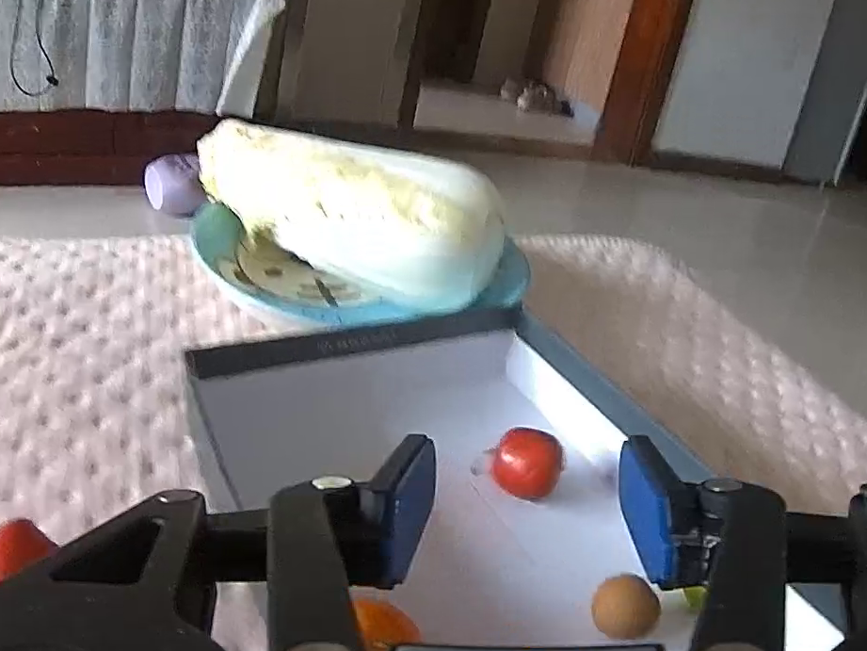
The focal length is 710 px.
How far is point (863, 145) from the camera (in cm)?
375.4
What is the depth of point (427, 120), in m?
2.625
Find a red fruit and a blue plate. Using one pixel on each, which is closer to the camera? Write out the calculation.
Red fruit: at (527, 460), depth ~ 28.9 cm
Blue plate: at (229, 252), depth ~ 39.9 cm
Compare the depths: 28.9 < 39.9
Closer to the camera: red fruit
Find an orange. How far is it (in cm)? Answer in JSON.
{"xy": [386, 626], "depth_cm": 18.6}
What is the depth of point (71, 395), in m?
0.274
